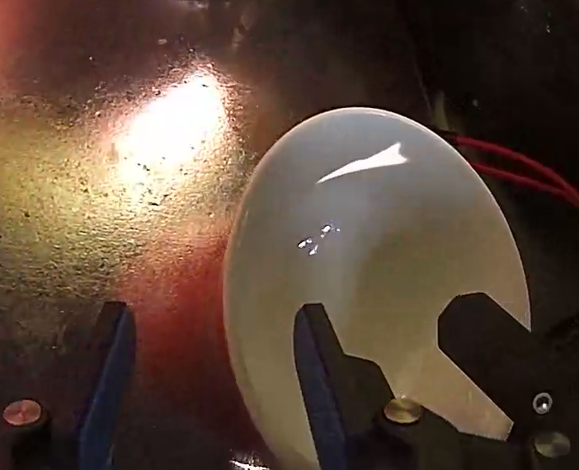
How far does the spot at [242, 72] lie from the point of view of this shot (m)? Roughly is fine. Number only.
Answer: 0.18
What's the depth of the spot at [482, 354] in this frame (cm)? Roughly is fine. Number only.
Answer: 12
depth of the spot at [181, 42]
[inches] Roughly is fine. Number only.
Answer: 7
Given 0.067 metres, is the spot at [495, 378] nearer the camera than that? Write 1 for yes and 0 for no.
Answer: 0
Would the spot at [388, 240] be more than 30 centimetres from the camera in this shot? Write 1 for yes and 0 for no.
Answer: 0
